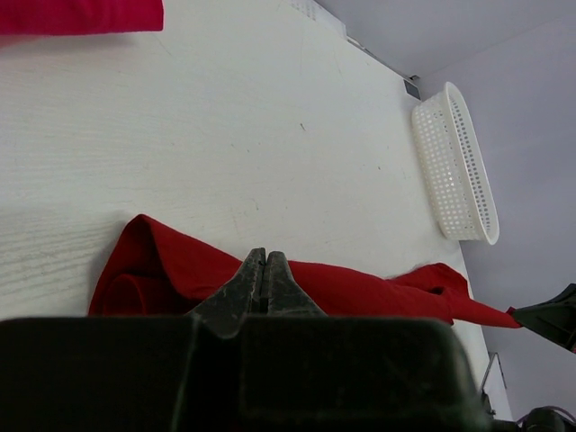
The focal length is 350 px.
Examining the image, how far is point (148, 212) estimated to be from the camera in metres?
0.239

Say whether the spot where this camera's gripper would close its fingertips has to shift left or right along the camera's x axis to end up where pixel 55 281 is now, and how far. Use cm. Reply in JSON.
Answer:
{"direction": "left", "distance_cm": 11.6}

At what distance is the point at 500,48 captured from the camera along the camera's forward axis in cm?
82.6

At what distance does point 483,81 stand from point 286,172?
0.744 meters

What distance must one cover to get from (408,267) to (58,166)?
512mm

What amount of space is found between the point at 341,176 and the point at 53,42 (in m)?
0.336

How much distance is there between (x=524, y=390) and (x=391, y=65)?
0.867m

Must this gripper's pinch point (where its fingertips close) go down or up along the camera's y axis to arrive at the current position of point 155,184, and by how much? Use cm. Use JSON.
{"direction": "up", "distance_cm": 4.2}

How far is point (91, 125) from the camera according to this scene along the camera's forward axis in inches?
8.76

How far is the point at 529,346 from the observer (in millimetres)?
861

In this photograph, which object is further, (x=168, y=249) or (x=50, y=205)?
(x=168, y=249)

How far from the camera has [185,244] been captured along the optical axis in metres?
0.236

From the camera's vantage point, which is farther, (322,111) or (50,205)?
(322,111)

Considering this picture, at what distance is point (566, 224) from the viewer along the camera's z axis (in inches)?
31.13

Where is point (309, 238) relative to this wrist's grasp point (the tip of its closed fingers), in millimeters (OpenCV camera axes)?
(35, 4, 228)

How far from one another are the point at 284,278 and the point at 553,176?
932 mm

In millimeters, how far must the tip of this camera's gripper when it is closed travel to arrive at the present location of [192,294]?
93

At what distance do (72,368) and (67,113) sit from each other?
8.88 inches

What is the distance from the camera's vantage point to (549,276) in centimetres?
82.0

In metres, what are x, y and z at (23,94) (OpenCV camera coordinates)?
(-0.145, -0.070, 0.196)

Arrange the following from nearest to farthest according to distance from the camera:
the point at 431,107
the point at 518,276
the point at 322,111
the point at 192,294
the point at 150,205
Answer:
the point at 192,294
the point at 150,205
the point at 322,111
the point at 431,107
the point at 518,276

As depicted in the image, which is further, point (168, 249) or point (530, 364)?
point (530, 364)

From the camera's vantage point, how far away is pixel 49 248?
190 millimetres

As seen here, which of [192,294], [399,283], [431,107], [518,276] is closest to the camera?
[192,294]

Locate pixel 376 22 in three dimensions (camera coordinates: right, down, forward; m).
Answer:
(0.173, -0.357, 0.636)

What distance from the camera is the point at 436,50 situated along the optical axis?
0.795 metres

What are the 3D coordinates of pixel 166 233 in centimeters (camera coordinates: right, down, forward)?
(-7.4, 0.9, 22.7)
